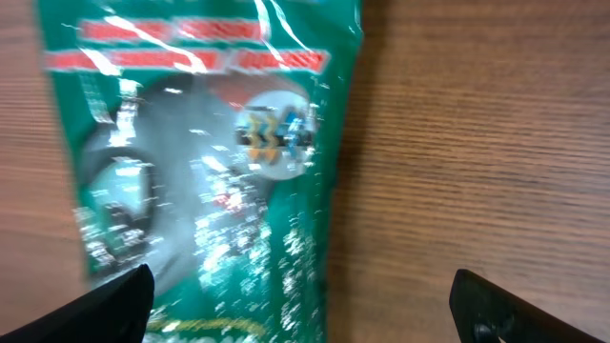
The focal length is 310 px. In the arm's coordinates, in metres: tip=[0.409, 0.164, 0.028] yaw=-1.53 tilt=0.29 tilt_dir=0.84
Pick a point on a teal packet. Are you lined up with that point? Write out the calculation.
Teal packet: pixel (202, 82)
Going straight down, the gripper lands at: (317, 242)
Error right in the picture ≈ -0.042 m
Error up in the picture ≈ 0.062 m
Picture right, in the arm's axes = (cos(yaw), sin(yaw)) = (cos(-1.53), sin(-1.53)) = (0.041, -0.999)
Picture up, in the arm's axes = (-sin(yaw), cos(yaw)) = (0.999, 0.041)
Move = error right * picture right + error up * picture up = -0.042 * (0.041, -0.999) + 0.062 * (0.999, 0.041) = (0.060, 0.045) m
Goal = tip + move = (0.409, 0.164) + (0.060, 0.045) = (0.469, 0.209) m
Distance to move = sqrt(0.060^2 + 0.045^2) = 0.075 m
Lined up (within 0.02 m)? 0.075 >= 0.02, so no
